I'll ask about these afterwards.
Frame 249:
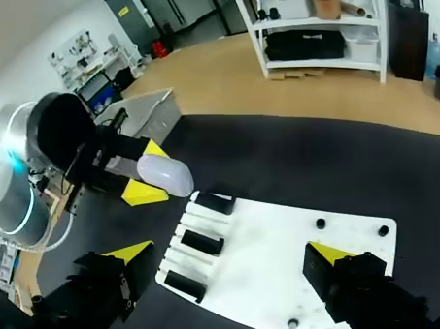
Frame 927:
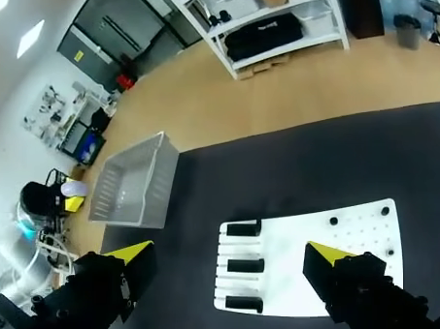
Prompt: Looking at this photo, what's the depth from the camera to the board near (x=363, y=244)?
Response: 21.6 cm

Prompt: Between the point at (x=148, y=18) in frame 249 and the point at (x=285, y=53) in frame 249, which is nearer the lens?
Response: the point at (x=285, y=53) in frame 249

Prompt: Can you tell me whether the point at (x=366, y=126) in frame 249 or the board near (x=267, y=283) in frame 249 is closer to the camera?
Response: the board near (x=267, y=283) in frame 249

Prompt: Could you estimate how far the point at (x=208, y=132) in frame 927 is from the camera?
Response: 175.8 cm

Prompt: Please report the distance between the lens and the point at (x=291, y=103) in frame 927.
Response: 141.5 cm

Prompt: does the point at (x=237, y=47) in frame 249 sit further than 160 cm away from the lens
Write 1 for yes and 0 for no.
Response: 1

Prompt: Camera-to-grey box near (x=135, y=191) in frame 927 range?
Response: 60.6 cm

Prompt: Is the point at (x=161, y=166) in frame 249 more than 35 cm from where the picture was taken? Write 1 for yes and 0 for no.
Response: 0

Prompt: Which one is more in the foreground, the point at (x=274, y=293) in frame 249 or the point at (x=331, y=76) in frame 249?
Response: the point at (x=274, y=293) in frame 249

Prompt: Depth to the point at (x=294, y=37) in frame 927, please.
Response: 147.7 cm

